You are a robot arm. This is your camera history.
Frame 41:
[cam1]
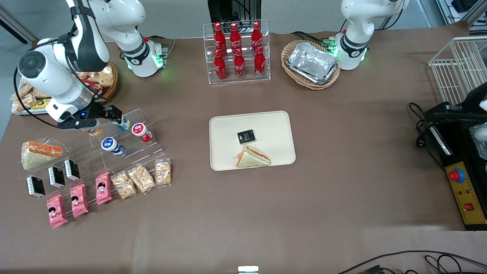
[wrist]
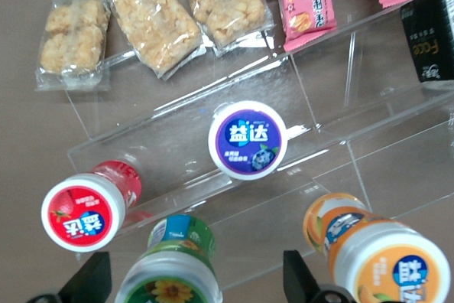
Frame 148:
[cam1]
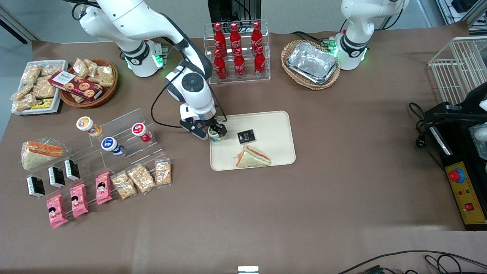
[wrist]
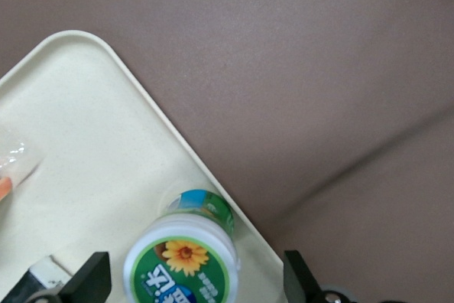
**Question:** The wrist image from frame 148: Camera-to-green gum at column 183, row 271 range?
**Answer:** 135 mm

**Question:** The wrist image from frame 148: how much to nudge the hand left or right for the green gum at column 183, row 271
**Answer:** Left: 6 mm

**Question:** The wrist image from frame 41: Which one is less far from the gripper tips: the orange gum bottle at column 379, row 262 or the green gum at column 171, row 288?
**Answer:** The green gum

